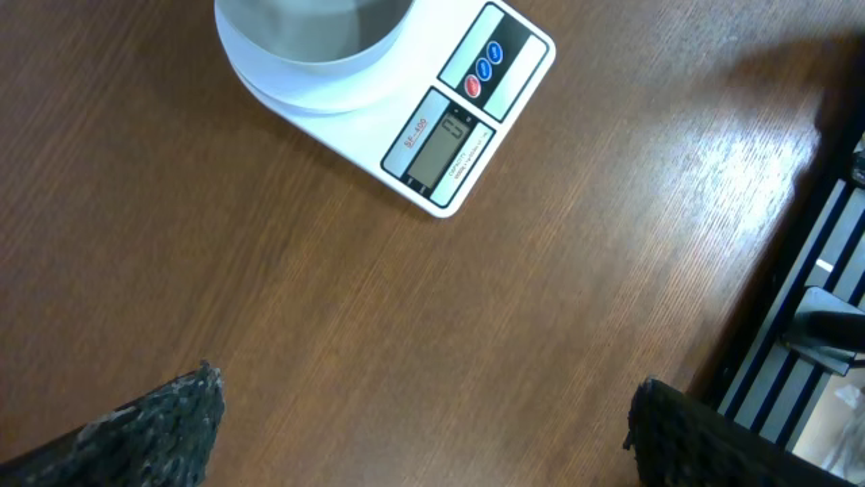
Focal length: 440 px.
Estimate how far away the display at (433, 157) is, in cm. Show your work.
Actual size ≈ 5.2 cm
Endpoints: (419, 181), (459, 119)
Apparent size = √((459 - 419)² + (181 - 119)²) = 74 px
Distance = focal length × actual size / apparent size = 440 × 5.2 / 74 = 30.9 cm
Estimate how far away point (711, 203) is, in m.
0.328
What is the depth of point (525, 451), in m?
0.317
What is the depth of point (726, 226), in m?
0.328
